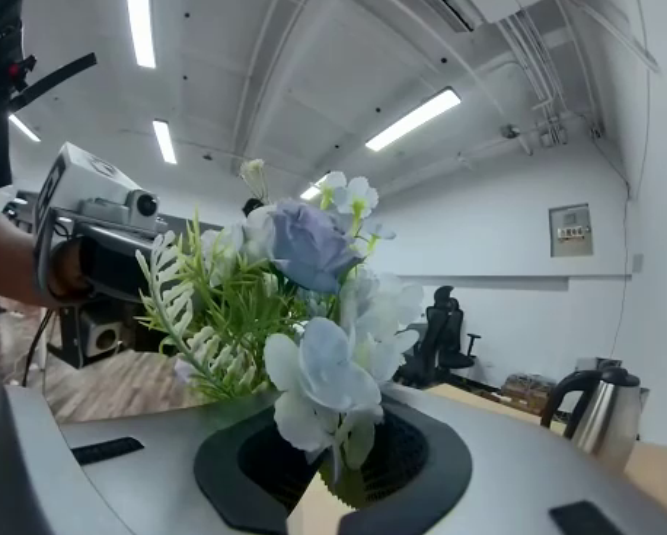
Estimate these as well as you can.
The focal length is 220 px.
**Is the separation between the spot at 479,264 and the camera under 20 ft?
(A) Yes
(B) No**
A

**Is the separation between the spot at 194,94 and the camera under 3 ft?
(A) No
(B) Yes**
A

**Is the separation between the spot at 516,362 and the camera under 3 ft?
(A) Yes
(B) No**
B

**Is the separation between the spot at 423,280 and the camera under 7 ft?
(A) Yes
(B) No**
B

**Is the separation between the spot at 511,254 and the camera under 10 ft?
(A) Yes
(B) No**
A

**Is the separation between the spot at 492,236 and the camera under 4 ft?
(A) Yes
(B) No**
B

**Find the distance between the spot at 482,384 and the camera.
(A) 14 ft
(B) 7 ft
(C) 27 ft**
B

